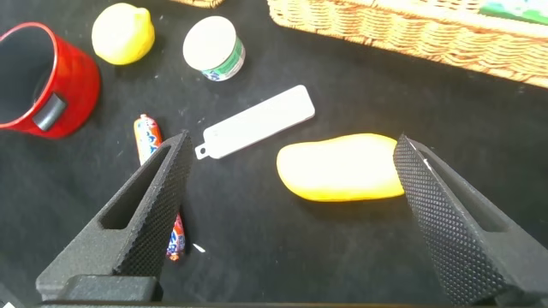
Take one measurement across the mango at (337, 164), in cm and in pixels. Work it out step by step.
Physical span: about 5.5 cm
Edge pixels: (335, 138), (342, 201)
Apparent span = sqrt((342 - 335)^2 + (201 - 138)^2) = 63 px
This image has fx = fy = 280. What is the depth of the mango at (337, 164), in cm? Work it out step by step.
Distance = focal length * physical span / apparent span = 280 * 5.5 / 63 = 24.4 cm
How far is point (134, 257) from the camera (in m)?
0.07
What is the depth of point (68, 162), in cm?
39.2
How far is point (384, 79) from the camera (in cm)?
28.1
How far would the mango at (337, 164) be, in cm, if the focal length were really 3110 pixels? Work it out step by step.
Distance = focal length * physical span / apparent span = 3110 * 5.5 / 63 = 271.5 cm
